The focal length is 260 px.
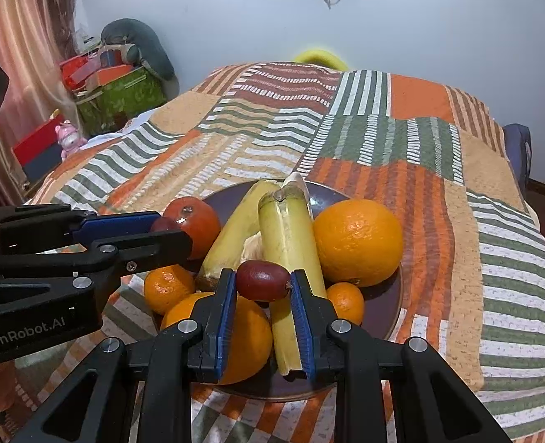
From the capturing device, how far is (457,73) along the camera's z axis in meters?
0.82

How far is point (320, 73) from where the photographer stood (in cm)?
47.6

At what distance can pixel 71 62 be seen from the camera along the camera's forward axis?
3.448 ft

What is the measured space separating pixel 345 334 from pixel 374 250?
0.274 ft

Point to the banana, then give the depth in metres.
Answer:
(288, 240), 0.143 metres

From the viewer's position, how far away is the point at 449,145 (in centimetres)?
28.0

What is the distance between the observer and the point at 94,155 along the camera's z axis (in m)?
0.33

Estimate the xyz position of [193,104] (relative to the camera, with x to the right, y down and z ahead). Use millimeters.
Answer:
(-149, -222, 435)

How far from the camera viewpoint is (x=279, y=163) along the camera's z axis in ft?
1.00

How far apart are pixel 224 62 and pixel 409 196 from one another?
4.490ft

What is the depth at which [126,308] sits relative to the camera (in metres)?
0.18

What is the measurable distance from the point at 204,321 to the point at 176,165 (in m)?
0.28

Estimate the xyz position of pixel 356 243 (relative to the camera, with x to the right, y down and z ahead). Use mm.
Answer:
(50, 13, 148)

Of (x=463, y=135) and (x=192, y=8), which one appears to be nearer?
(x=463, y=135)

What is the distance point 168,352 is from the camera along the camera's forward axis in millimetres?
64

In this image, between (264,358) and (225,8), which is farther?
(225,8)

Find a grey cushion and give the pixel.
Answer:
(147, 43)

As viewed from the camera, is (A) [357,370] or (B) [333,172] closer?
(A) [357,370]

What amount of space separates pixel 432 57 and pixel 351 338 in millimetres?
1312

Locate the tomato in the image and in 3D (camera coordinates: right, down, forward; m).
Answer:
(195, 216), at (-0.056, -0.003, 0.181)
